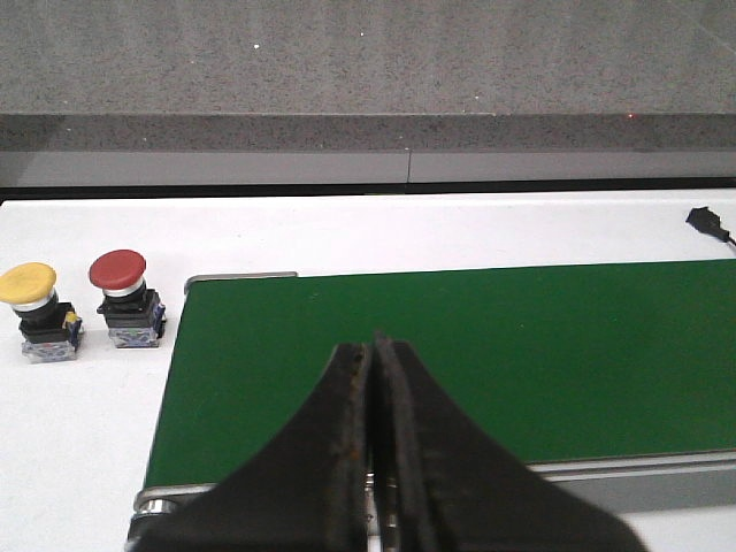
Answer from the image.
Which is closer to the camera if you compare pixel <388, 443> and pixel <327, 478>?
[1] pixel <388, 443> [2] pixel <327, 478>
2

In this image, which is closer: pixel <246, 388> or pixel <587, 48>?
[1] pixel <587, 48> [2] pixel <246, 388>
2

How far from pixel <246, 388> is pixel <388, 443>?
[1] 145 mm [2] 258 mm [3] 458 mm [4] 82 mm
2

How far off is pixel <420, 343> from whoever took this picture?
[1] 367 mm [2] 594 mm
1

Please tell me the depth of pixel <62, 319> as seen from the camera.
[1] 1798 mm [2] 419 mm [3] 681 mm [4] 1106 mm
2

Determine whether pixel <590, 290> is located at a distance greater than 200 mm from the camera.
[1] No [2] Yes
2

